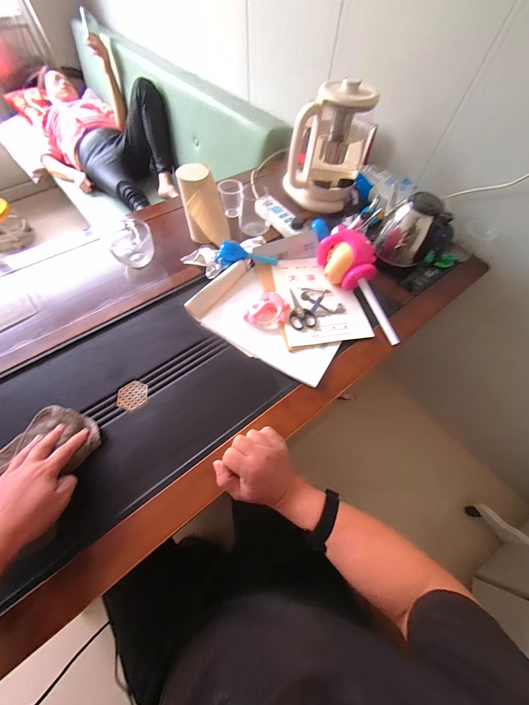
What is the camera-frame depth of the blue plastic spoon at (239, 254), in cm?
60.2
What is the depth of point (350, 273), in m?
0.514
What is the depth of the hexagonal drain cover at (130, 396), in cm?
46.7
